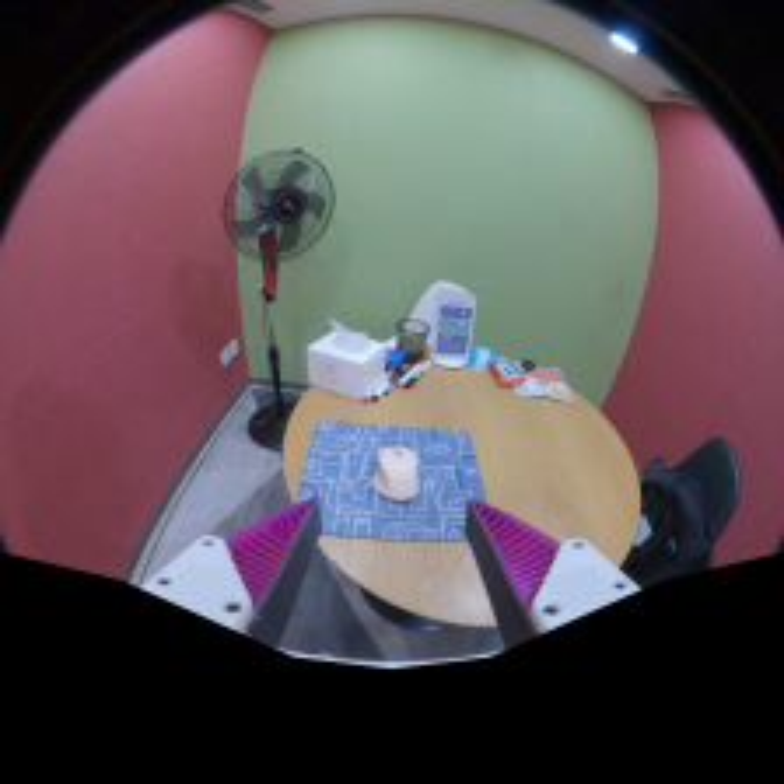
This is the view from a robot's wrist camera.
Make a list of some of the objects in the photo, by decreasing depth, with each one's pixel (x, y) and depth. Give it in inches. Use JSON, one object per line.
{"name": "black pedestal fan", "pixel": [278, 204], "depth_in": 33.5}
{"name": "black mesh pen holder", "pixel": [414, 334], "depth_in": 31.4}
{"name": "orange snack packet", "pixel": [509, 376], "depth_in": 30.7}
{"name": "marker pen", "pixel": [386, 386], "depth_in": 27.9}
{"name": "white tissue box", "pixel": [330, 365], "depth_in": 26.0}
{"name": "blue mouse pad", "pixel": [337, 470], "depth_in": 19.5}
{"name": "beige computer mouse", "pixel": [397, 474], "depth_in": 17.7}

